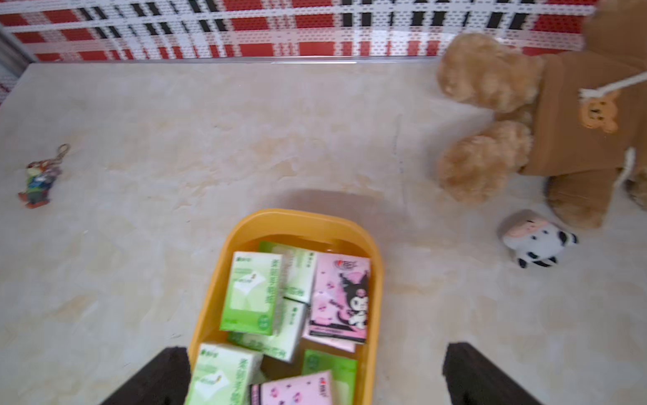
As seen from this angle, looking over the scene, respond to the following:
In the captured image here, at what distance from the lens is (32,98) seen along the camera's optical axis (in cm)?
53.9

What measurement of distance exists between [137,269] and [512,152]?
1.536 feet

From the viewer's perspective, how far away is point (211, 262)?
36.0 centimetres

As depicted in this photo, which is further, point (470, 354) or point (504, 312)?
point (504, 312)

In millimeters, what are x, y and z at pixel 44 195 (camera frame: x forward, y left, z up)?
(421, 440, 11)

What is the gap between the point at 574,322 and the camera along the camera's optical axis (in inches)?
11.62

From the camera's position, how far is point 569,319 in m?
0.297

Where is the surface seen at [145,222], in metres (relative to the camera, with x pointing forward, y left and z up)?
(0.393, 0.258, -0.027)

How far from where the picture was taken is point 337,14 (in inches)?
17.95

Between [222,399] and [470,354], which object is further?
[222,399]

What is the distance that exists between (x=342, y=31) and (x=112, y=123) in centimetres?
43.2

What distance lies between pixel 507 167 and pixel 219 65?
49.3 centimetres

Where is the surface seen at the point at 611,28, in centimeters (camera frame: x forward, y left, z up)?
(28.9, -28.1, 15.8)

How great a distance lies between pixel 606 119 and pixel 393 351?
0.304 metres

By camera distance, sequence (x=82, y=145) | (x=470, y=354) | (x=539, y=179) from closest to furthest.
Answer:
(x=470, y=354) < (x=539, y=179) < (x=82, y=145)

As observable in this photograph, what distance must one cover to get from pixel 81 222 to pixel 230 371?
33.8 cm

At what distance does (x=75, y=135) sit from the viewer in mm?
481

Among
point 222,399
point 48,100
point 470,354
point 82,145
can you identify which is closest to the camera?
point 470,354

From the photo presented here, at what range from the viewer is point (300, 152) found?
1.384 feet

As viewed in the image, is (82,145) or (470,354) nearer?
(470,354)

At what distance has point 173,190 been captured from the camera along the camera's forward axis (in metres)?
0.412

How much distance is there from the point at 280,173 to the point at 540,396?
14.56 inches

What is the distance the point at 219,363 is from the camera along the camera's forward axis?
0.818 ft
